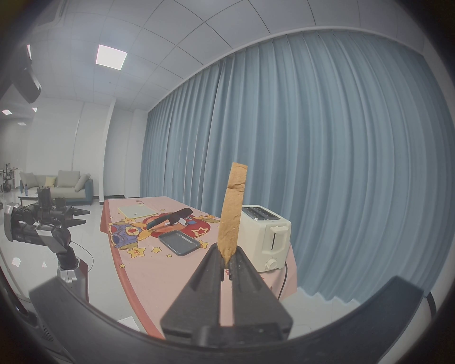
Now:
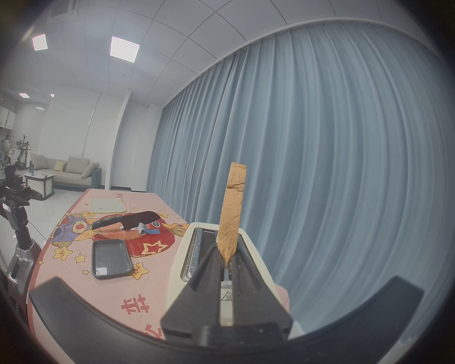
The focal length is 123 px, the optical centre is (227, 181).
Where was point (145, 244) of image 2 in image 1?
[193, 230]
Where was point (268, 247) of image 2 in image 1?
hidden
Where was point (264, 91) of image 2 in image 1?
[252, 101]
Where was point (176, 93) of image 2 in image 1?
[162, 98]
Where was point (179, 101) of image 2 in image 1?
[167, 105]
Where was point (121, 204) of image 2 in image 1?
[148, 208]
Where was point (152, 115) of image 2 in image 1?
[138, 120]
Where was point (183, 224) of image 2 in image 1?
[207, 215]
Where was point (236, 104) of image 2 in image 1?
[228, 112]
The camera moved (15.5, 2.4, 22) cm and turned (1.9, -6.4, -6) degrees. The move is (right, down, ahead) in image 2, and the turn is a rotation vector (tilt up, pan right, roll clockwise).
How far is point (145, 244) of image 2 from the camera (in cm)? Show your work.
In image 1: (193, 230)
Lens distortion: too large to triangulate
Depth ≈ 34.2 cm
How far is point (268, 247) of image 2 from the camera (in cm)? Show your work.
In image 1: hidden, so can't triangulate
Depth ≈ 76.3 cm
